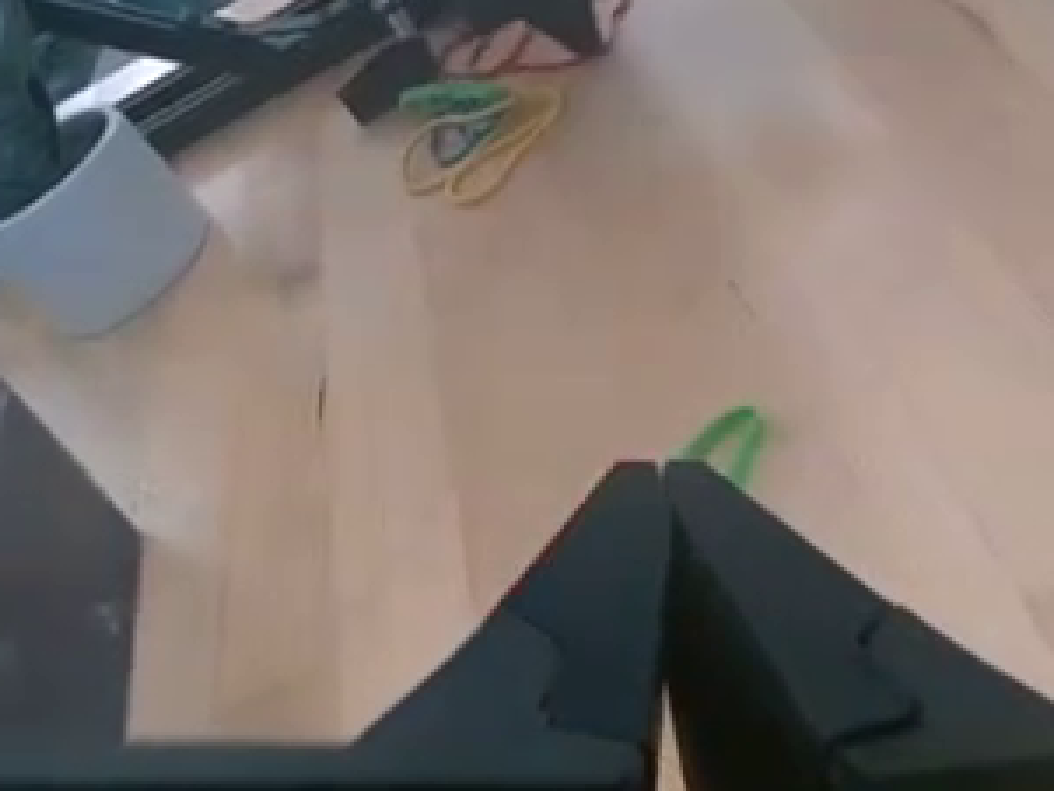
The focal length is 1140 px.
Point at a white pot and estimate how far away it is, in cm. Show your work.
Pixel: (103, 243)
Edges: (17, 286), (162, 159)
Size in pixels = √((162 − 17)² + (286 − 159)²) = 193 px
Real size ≈ 9.2 cm
Distance = focal length × real size ÷ size in pixels = 1140 × 9.2 ÷ 193 = 54.3 cm
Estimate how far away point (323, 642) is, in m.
0.356
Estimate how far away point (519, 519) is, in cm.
35.5
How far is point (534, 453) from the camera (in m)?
0.373
